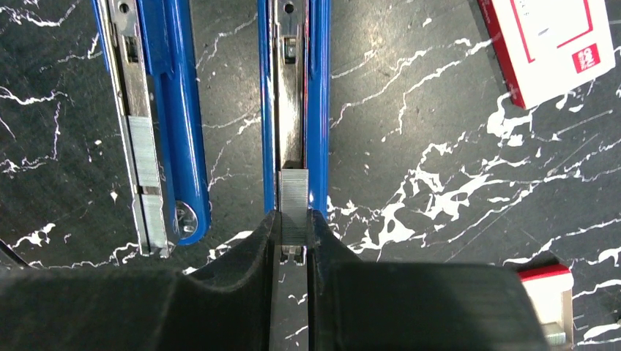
- what is distance of the red label near (586, 58) to the camera
(in cm)
= 13.9
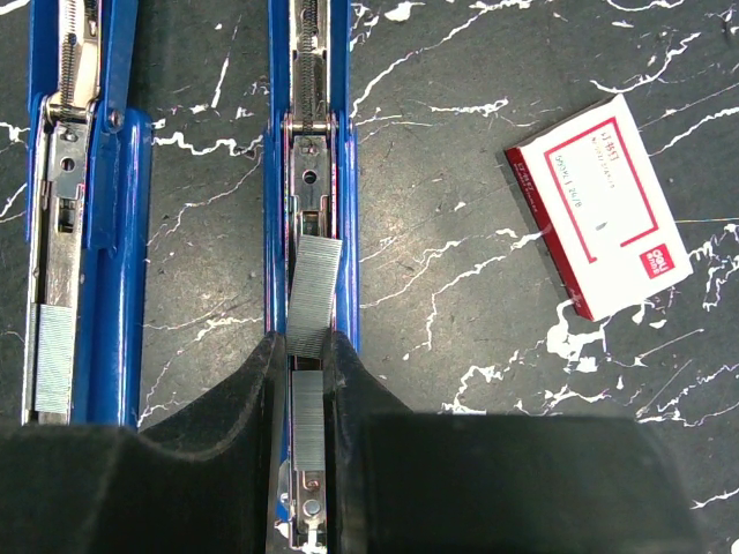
- what is distance of the red label near (656, 261) to the camera
(in cm)
= 18.2
